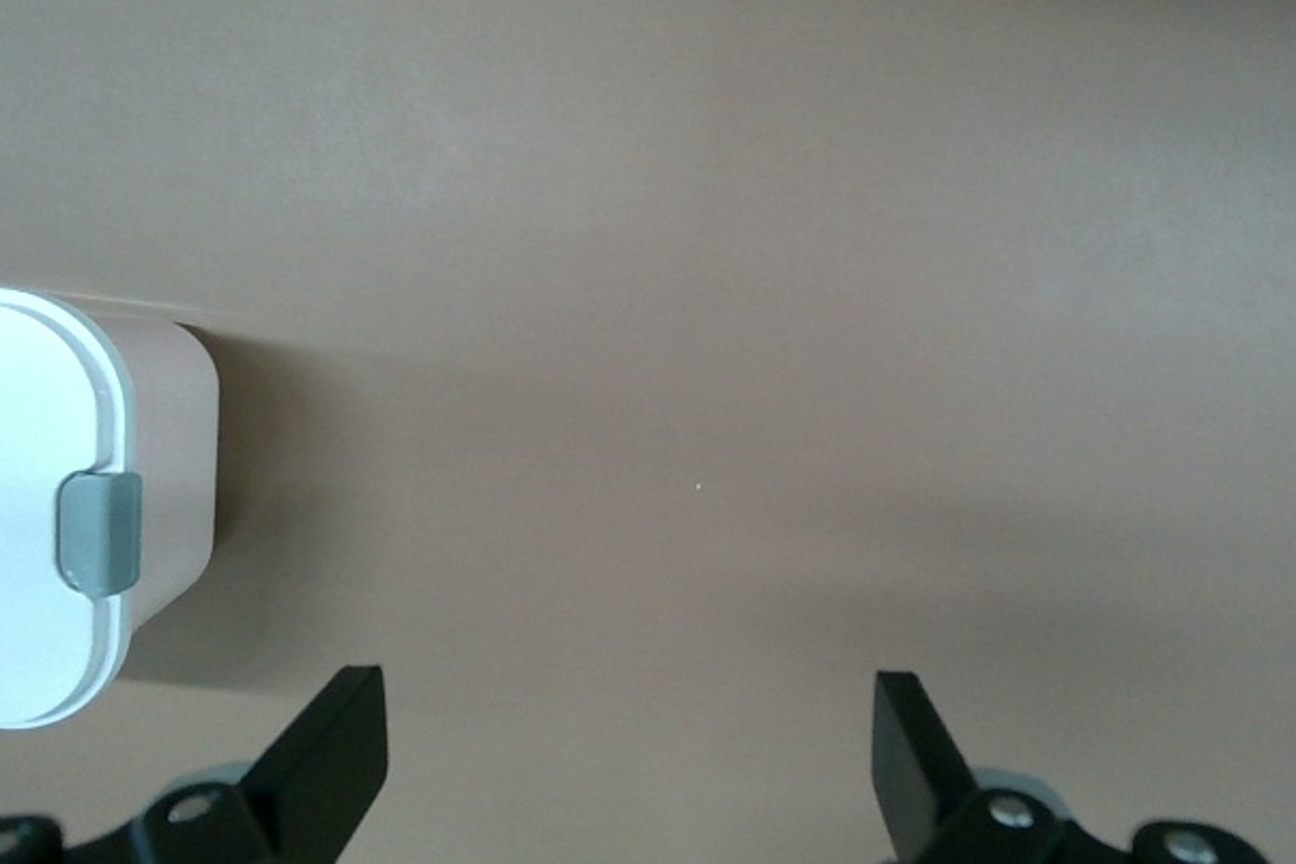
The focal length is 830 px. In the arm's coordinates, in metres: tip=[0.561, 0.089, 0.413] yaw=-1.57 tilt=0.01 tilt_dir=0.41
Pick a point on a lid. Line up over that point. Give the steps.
Lid: pixel (69, 482)
Spot straight below the gripper: (675, 414)
Error right in the image ≈ -0.306 m
Error up in the image ≈ -0.011 m
Image right, in the arm's axes = (cos(yaw), sin(yaw)) = (cos(-1.57), sin(-1.57)) = (0.001, -1.000)
Image up, in the arm's axes = (-sin(yaw), cos(yaw)) = (1.000, 0.001)
Move = error right * image right + error up * image up = -0.306 * (0.001, -1.000) + (-0.011) * (1.000, 0.001) = (-0.011, 0.306) m
Target = tip + move = (0.561, 0.089) + (-0.011, 0.306) = (0.550, 0.395) m
Distance to move = sqrt((-0.011)^2 + 0.306^2) = 0.306 m
Lined up before the move (within 0.02 m)? 0.306 >= 0.02, so no
